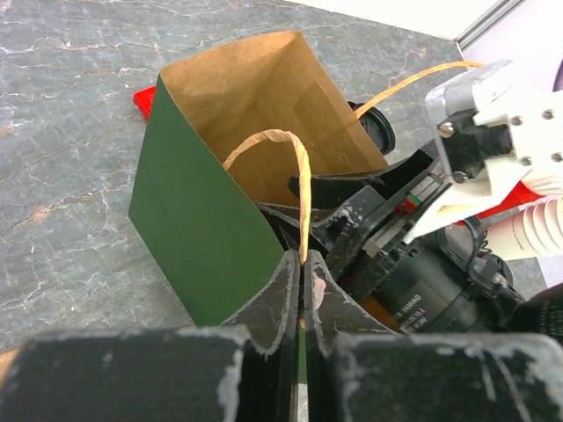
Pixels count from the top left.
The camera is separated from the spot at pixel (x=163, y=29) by 545 millimeters.
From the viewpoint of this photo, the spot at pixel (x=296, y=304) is 95 millimeters away.
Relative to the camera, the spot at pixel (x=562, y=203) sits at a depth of 532 millimeters.
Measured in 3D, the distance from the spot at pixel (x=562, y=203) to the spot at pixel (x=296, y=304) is 602 millimeters.
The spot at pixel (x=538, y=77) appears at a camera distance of 758 millimeters.
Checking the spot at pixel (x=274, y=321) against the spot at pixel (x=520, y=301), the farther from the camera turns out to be the spot at pixel (x=520, y=301).
